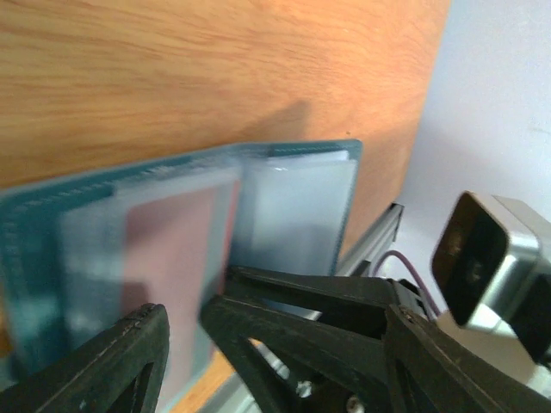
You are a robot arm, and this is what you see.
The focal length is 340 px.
Q1. fingertips—the card holder at pixel (71, 280) distance? In inches, please. Round it.
A1. 2 in

